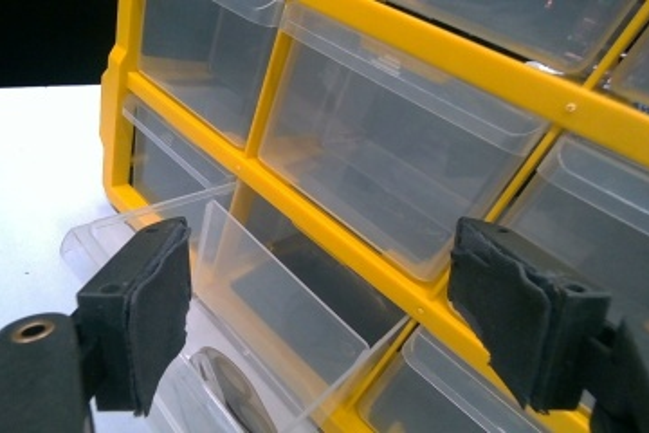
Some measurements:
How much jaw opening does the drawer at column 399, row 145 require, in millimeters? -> 79 mm or so.
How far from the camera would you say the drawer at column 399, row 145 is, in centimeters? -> Its depth is about 16.4 cm.
